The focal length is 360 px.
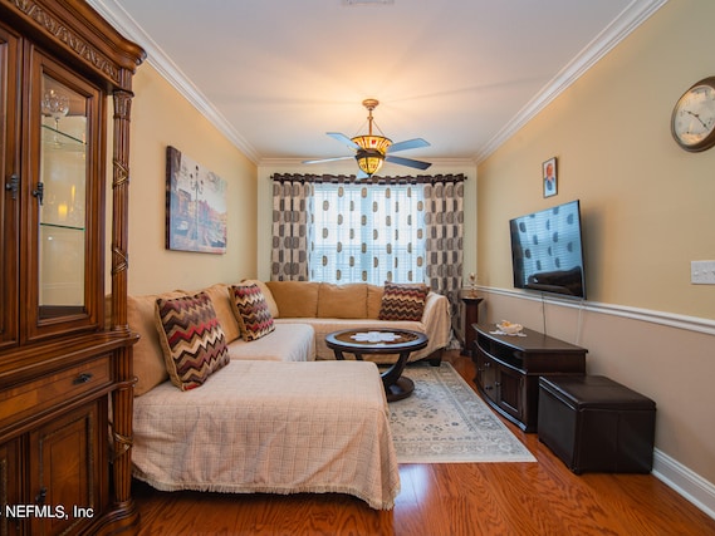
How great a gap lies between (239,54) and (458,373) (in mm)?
3471

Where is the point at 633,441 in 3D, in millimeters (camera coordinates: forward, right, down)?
(1972, 1507, 946)

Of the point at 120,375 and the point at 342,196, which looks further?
the point at 342,196

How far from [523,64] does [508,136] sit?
1387mm

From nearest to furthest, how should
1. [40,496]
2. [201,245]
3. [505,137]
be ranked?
[40,496]
[201,245]
[505,137]

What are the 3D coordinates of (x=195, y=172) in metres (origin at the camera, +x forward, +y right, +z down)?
(3.16, -1.42, -0.84)

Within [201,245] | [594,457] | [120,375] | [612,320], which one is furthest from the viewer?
[201,245]

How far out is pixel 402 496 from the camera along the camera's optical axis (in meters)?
1.80

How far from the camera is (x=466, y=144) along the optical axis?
4425 mm

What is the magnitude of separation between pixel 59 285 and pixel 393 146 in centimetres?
252

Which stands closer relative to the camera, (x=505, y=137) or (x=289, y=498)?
(x=289, y=498)

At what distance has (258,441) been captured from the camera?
1671 mm

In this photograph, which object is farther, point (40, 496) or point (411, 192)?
point (411, 192)

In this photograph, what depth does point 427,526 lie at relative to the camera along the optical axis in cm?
159

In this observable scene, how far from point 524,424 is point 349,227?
10.9 feet

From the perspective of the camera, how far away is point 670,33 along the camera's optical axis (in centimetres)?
193

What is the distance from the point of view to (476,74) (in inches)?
109

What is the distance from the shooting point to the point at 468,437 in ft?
7.88

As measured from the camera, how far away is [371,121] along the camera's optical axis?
3408 millimetres

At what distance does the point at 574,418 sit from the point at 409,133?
313cm

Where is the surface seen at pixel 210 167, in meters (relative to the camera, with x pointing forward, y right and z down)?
(3.54, -1.44, -0.99)

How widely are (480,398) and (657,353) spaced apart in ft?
4.66

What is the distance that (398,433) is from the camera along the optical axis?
2.44m
